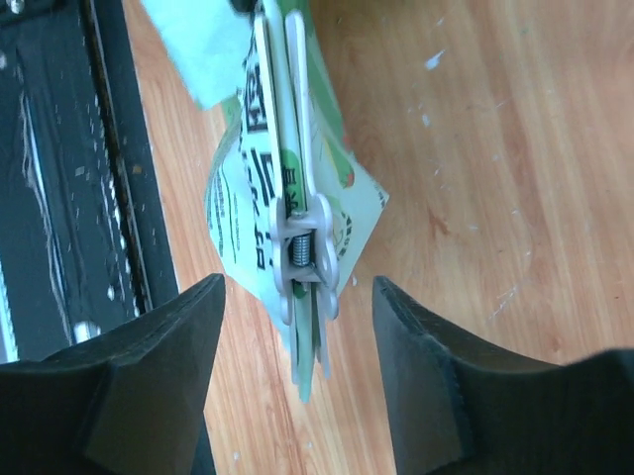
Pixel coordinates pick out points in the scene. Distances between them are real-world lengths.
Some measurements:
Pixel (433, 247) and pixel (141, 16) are 11.6 inches apart.
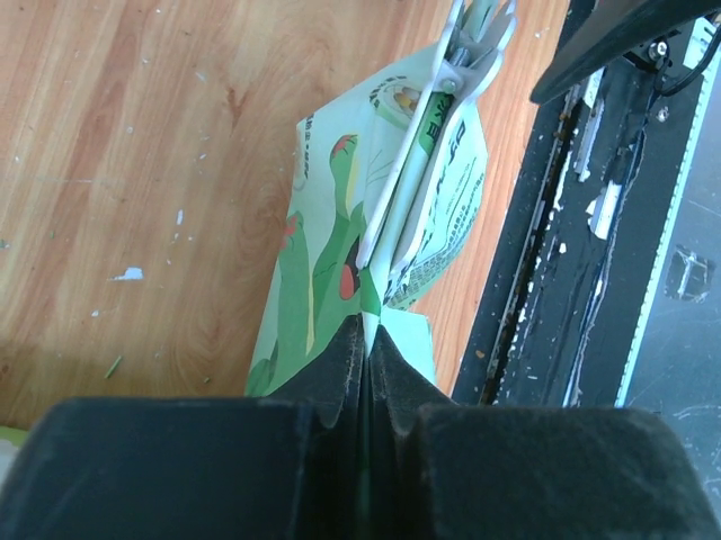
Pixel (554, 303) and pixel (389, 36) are 9.1 inches apart.
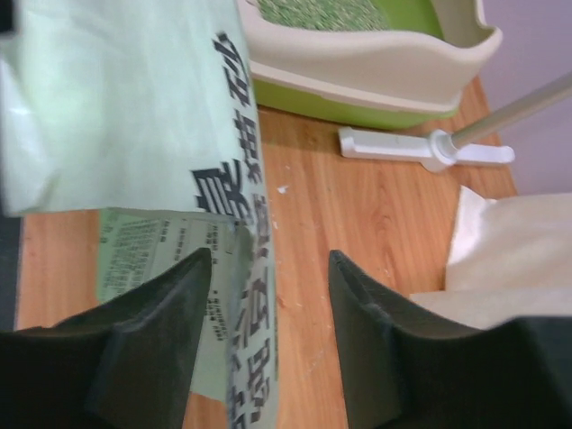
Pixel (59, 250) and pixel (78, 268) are 0.8 inches apart.
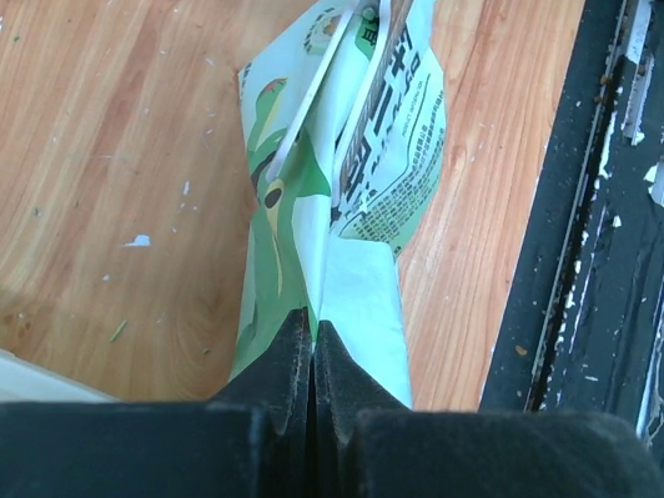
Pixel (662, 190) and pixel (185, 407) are 15.2 inches apart.
